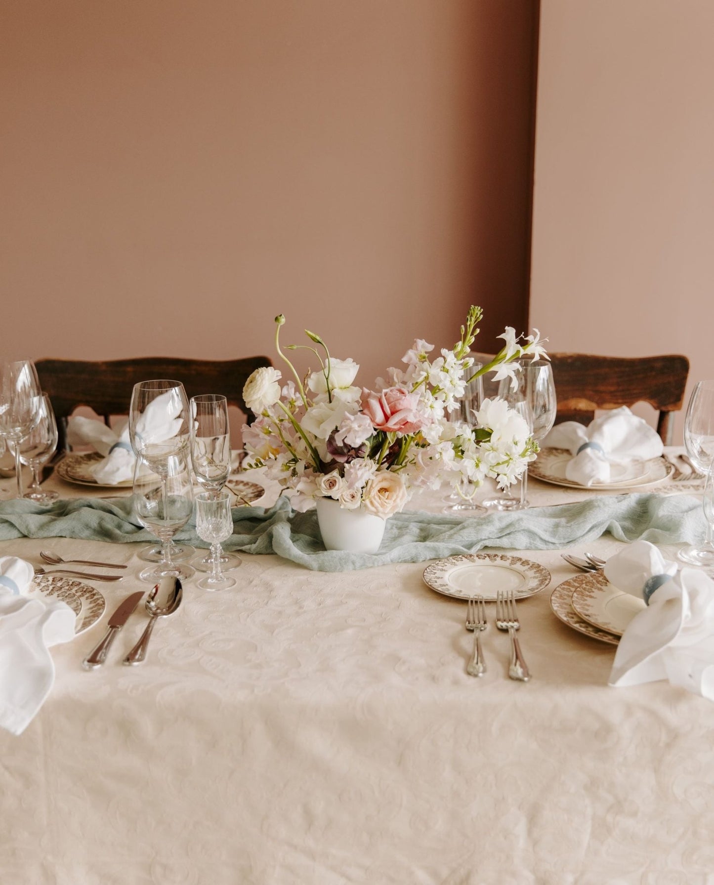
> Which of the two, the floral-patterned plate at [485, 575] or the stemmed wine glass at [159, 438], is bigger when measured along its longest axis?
The stemmed wine glass.
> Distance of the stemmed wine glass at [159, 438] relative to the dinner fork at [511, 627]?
0.5 m.
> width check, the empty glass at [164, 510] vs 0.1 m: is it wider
Nope.
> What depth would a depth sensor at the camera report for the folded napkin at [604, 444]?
2.1 m.
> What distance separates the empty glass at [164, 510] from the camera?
1.7 m.
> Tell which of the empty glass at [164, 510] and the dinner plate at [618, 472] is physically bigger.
The dinner plate.
